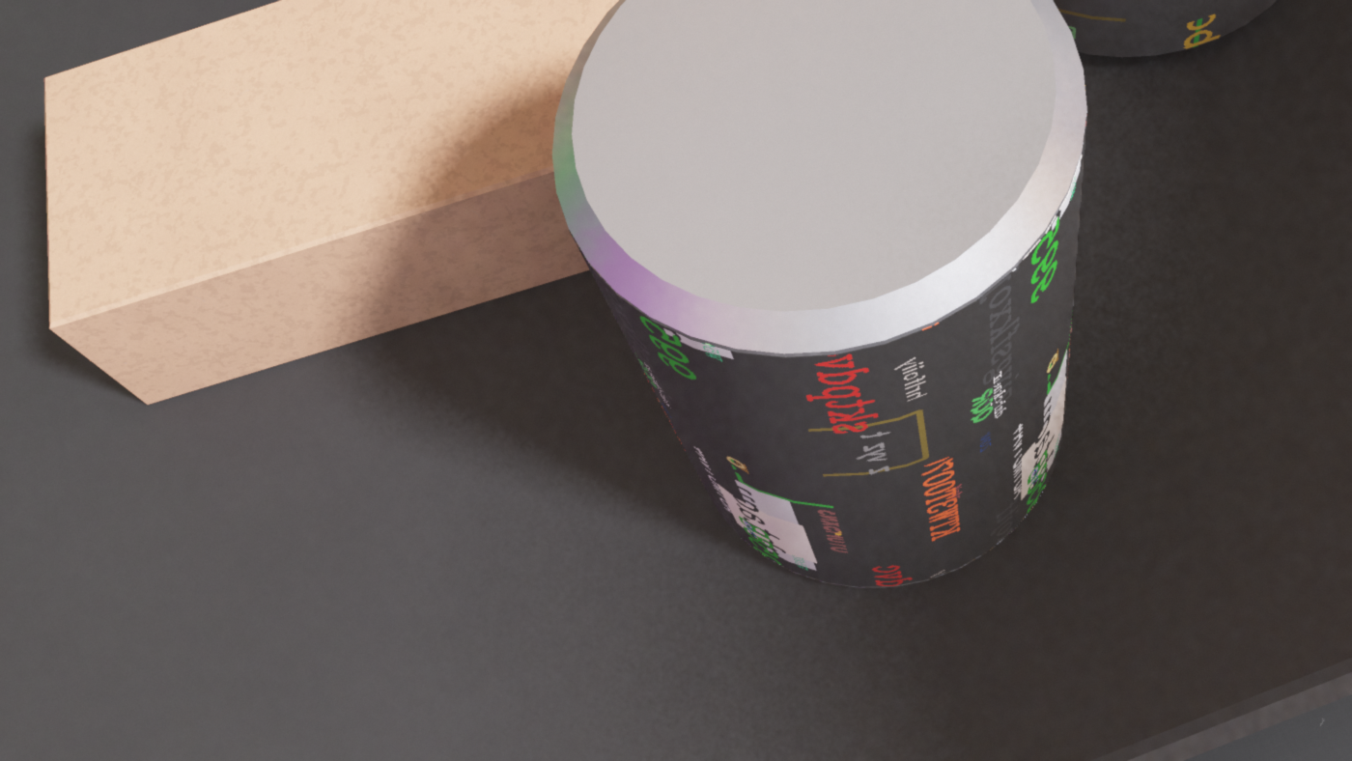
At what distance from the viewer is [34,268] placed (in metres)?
0.359

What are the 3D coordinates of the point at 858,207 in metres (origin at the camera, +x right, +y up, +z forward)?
(0.024, 0.023, 0.191)

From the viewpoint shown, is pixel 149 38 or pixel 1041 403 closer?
pixel 1041 403

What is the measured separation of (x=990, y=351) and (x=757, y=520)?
71 mm

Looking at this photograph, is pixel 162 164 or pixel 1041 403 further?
pixel 162 164

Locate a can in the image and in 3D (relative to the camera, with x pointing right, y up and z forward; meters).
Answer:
(840, 259), at (0.021, 0.016, 0.188)

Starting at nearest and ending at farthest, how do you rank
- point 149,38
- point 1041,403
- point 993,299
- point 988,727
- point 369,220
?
1. point 993,299
2. point 1041,403
3. point 988,727
4. point 369,220
5. point 149,38

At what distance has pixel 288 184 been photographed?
30.3cm

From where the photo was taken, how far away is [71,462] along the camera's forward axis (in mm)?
333

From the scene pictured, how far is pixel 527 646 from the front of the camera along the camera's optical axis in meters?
0.292

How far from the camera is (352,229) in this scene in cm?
29.5

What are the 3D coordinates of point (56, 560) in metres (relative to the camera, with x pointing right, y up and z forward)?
(-0.136, -0.040, 0.323)

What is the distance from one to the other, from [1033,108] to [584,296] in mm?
149

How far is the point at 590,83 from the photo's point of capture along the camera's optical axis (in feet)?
0.684

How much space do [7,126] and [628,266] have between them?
0.255 m

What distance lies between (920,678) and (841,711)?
0.016 m

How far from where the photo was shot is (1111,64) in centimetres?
32.1

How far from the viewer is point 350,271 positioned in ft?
1.004
